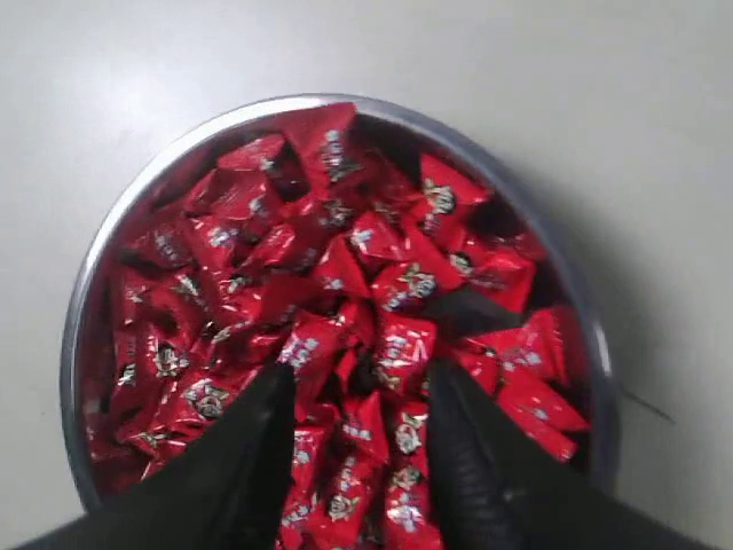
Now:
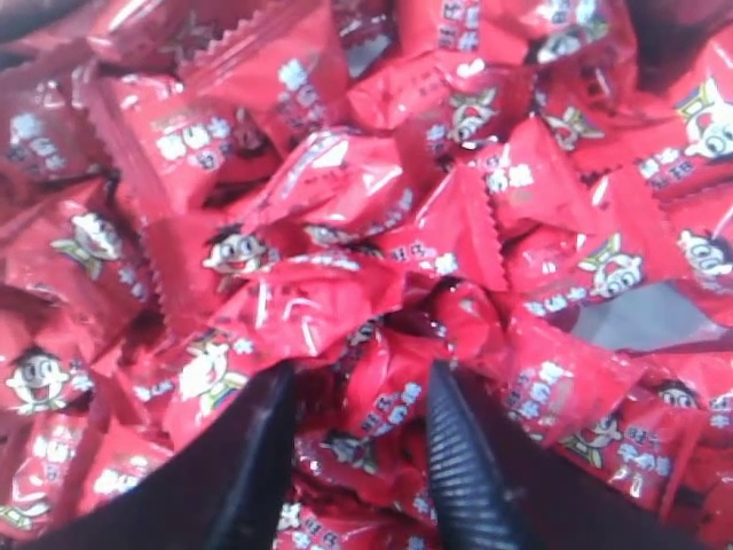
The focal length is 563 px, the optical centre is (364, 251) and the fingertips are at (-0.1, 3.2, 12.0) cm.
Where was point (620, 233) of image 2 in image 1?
[417, 260]
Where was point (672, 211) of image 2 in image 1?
[441, 245]
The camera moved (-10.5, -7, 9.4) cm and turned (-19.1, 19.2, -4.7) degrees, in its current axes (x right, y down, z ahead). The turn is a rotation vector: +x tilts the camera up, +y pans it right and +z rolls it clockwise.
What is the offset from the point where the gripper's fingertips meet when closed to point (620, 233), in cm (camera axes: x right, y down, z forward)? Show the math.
Same point in image 1: (417, 260)
Lens distortion: small
With the camera's turn undone = (417, 260) rotated by (19.1, -19.2, 4.7) degrees = (229, 59)
Disparity in x = 229 − 620 = -391 px
Pixels from centre = 229 − 364 = -135 px
Depth = (focal length × move right − pixels from centre × move ahead) ÷ disparity = (563 × (-10.5) − (-135) × 9.4) ÷ (-391) = (-5911.5 − (-1269)) ÷ (-391) = -4642.5 ÷ (-391) = 11.9 cm
Right of the camera = (x − centre x) × depth ÷ focal length = (620 − 364) × 11.9 ÷ 563 = 5.4 cm
Down from the camera = (y − centre y) × depth ÷ focal length = (233 − 251) × 11.9 ÷ 563 = -0.4 cm
Offset = (right, down, depth) − fingertips = (5.4, -0.4, 11.9) − (-0.1, 3.2, 12.0) = (5.5, -3.6, -0.1) cm
Between the fingers? no
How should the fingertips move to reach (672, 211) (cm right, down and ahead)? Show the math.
Same point in image 1: (441, 245)
Lens distortion: small
With the camera's turn undone = (441, 245) rotated by (19.1, -19.2, 4.7) degrees = (256, 45)
Disparity in x = 256 − 672 = -416 px
Pixels from centre = 256 − 364 = -108 px
Depth = (focal length × move right − pixels from centre × move ahead) ÷ disparity = (563 × (-10.5) − (-108) × 9.4) ÷ (-416) = (-5911.5 − (-1015.2)) ÷ (-416) = -4896.3 ÷ (-416) = 11.8 cm
Right of the camera = (x − centre x) × depth ÷ focal length = (672 − 364) × 11.8 ÷ 563 = 6.5 cm
Down from the camera = (y − centre y) × depth ÷ focal length = (211 − 251) × 11.8 ÷ 563 = -0.8 cm
Offset = (right, down, depth) − fingertips = (6.5, -0.8, 11.8) − (-0.1, 3.2, 12.0) = (6.6, -4.0, -0.2) cm
Between the fingers? no
